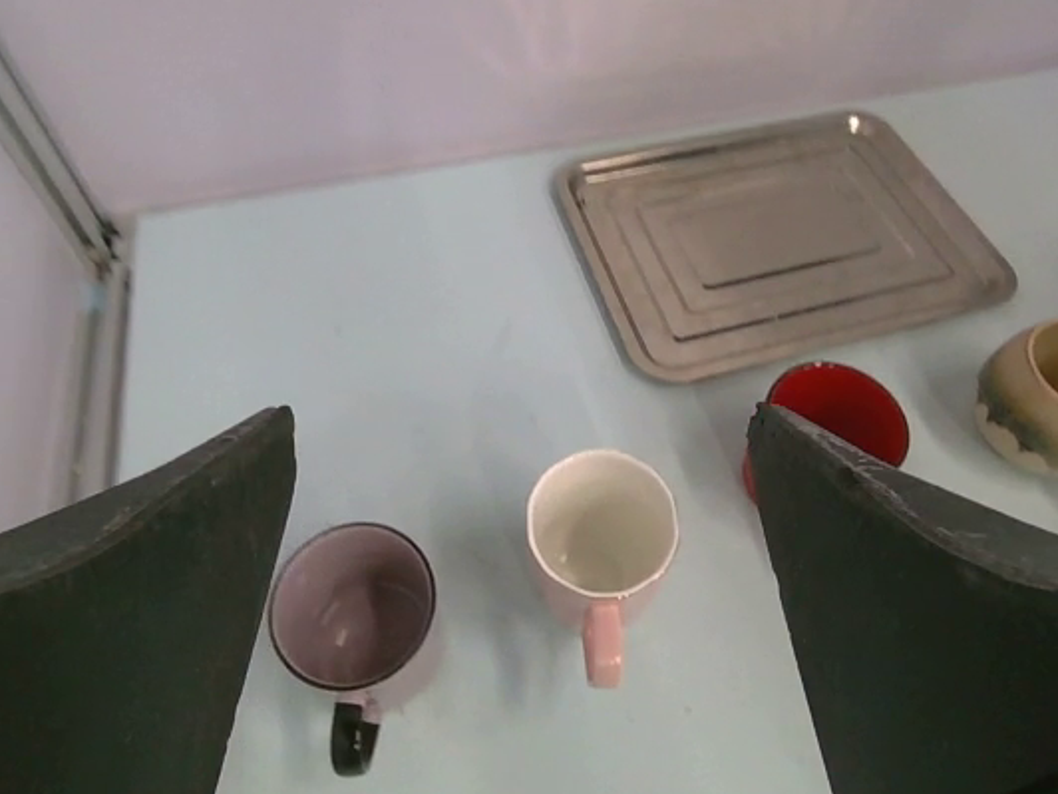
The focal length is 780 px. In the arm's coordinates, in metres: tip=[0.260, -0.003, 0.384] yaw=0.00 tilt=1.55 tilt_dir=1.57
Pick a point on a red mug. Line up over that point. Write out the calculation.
Red mug: at (836, 397)
Going straight down, the gripper lands at: (548, 768)
Gap right in the image ≈ 0.199 m
Gap up in the image ≈ 0.209 m
Image right, in the arm's axes = (cos(yaw), sin(yaw)) = (cos(0.00), sin(0.00)) = (1.000, 0.000)
Image up, in the arm's axes = (-sin(yaw), cos(yaw)) = (0.000, 1.000)
Move = gap right × image right + gap up × image up = 0.199 × (1.000, 0.000) + 0.209 × (0.000, 1.000) = (0.199, 0.209) m
Target = tip + move = (0.260, -0.003) + (0.199, 0.209) = (0.459, 0.206) m
Length of the move = √(0.199² + 0.209²) = 0.289 m
Lined up to begin with (within 0.02 m)? 0.289 ≥ 0.02, so no
